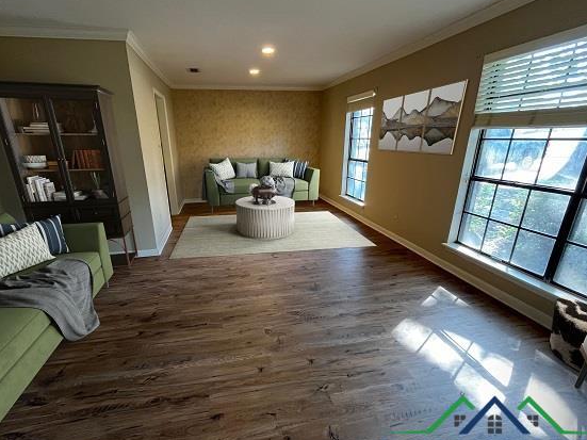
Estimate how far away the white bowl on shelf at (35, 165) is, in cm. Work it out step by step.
Opposite edges: (23, 165), (47, 165)
Actual size ≈ 24.6 cm
Size in pixels = 47 - 23 = 24 px
Focal length ≈ 270 px
Distance = focal length × actual size / size in pixels = 270 × 24.6 / 24 = 276.8 cm
